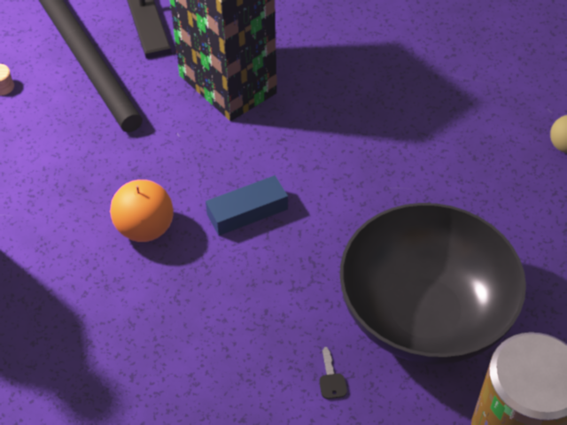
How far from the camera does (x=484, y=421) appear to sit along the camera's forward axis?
0.782 meters

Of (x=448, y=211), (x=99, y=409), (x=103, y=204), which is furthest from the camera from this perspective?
(x=103, y=204)

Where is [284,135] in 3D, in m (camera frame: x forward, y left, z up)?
(1.039, -0.001, 0.081)

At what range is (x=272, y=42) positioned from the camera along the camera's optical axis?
101.2cm

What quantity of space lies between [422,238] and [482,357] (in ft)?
0.412

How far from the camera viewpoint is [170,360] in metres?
0.876

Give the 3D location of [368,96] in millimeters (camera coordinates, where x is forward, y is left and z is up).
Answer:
(1073, -92, 126)

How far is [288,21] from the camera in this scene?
114.8 centimetres

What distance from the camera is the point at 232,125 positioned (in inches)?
41.29

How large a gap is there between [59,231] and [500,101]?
1.600 ft

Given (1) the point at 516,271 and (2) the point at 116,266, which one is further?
(2) the point at 116,266

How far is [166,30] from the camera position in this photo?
1.141 metres

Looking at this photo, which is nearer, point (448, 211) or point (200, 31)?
point (448, 211)

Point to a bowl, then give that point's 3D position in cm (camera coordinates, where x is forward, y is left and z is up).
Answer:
(431, 282), at (91.9, -13.9, -6.6)

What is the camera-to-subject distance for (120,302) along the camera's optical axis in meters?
0.914

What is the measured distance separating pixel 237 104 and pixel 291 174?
100 millimetres

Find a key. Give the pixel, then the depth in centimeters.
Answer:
(331,380), 85.9 centimeters

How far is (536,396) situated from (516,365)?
28 mm

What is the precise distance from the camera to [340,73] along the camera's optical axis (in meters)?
1.095
